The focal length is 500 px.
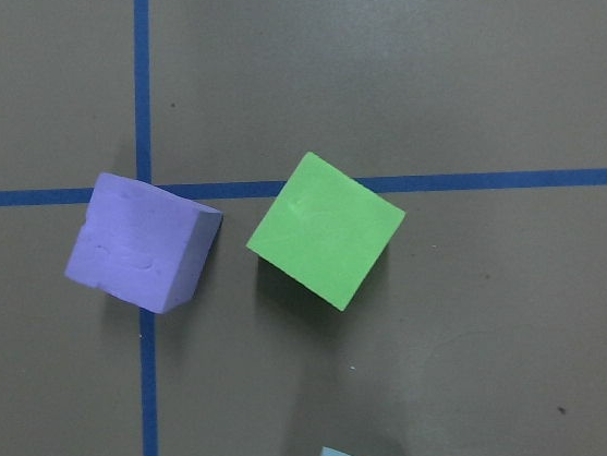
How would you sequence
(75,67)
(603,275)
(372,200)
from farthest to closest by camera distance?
1. (75,67)
2. (603,275)
3. (372,200)

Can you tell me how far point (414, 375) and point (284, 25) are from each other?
23.5 centimetres

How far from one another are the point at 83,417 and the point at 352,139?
0.252 m

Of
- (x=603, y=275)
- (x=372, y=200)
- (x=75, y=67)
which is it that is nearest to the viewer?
(x=372, y=200)

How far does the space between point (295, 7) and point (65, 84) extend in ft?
0.526

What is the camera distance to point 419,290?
0.314 metres

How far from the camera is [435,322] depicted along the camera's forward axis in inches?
12.34

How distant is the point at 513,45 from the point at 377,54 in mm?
83

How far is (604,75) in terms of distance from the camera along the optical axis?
12.15 inches

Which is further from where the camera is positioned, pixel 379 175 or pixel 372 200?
pixel 379 175

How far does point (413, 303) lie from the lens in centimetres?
31.4

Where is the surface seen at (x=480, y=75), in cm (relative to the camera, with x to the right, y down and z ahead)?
(10.9, -9.4, 31.3)

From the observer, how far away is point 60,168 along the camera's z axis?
329 millimetres

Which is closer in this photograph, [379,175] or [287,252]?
[287,252]

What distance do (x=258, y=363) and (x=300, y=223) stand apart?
111 mm

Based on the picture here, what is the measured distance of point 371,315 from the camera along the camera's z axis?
0.316m

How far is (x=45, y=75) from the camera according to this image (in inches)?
13.01

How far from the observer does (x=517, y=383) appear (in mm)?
310

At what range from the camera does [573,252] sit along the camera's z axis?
30.9 cm

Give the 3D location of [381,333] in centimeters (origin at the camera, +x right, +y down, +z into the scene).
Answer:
(4.9, 6.6, 31.5)

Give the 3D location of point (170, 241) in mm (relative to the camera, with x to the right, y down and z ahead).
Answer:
(-71, 7, 265)

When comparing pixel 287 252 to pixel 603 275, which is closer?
pixel 287 252

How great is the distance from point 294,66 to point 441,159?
110mm
